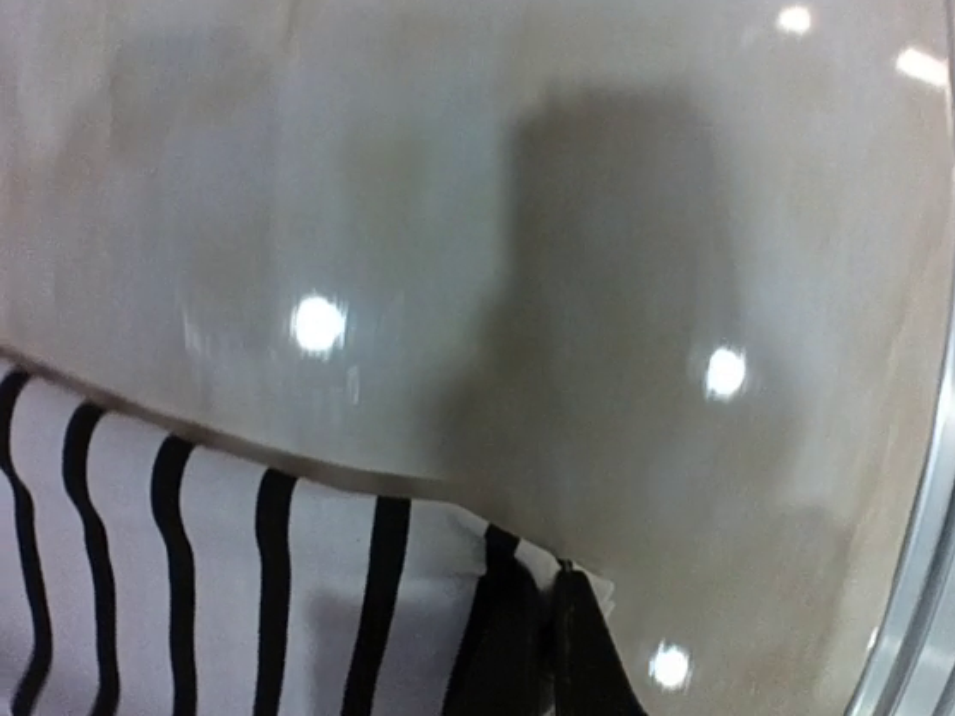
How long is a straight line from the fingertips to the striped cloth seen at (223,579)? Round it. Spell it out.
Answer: two inches
